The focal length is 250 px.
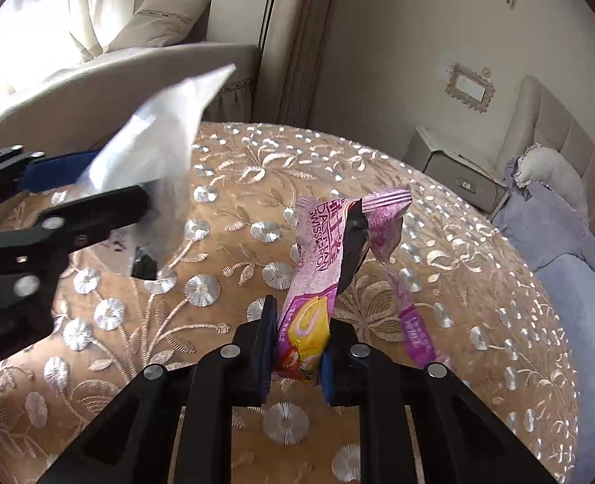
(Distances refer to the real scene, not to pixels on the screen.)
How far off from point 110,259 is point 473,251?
0.348 meters

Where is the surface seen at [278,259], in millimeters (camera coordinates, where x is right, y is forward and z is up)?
(-15, 189, -13)

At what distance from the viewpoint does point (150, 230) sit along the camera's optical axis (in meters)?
0.102

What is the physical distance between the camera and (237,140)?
31.3cm

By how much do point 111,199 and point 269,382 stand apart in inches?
3.52

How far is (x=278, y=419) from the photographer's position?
0.362 ft

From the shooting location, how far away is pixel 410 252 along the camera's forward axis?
226mm

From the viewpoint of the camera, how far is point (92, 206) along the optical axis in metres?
0.070

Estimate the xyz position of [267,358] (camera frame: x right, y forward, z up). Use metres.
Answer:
(-0.010, 0.077, -0.039)

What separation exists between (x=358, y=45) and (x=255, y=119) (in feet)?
2.225

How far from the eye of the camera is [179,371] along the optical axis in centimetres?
6.8

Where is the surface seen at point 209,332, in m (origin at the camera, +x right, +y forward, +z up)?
(-0.053, 0.138, -0.055)

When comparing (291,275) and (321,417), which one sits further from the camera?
(291,275)

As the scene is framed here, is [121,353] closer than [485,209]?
Yes

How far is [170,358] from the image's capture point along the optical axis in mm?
121

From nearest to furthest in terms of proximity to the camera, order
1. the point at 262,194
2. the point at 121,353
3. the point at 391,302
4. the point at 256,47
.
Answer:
the point at 121,353
the point at 391,302
the point at 262,194
the point at 256,47

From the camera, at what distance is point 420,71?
925mm

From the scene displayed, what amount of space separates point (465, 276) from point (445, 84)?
1.237 metres

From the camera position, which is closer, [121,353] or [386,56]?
[121,353]

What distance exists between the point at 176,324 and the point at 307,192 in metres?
0.180

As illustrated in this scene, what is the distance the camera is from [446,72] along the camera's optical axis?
880mm

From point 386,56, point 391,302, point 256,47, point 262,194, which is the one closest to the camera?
point 391,302

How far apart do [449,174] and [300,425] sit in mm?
1104
